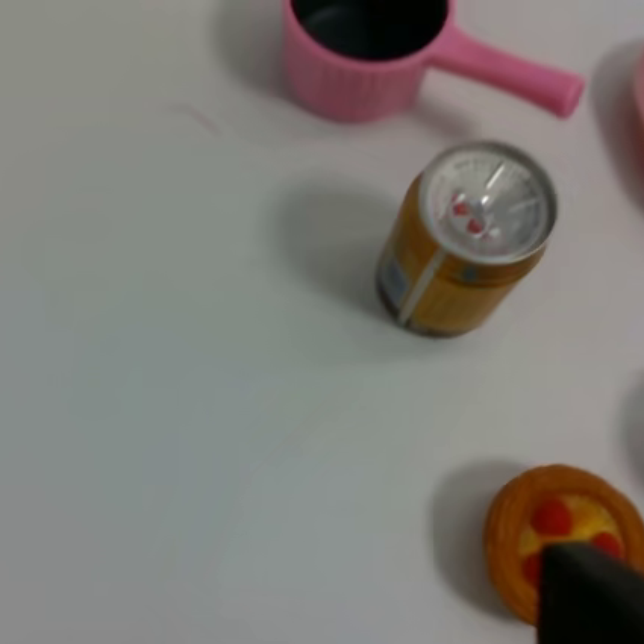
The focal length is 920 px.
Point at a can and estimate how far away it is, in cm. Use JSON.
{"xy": [476, 218], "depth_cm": 39.1}
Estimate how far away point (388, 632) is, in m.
0.424
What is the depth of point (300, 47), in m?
0.474
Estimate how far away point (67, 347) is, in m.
0.467
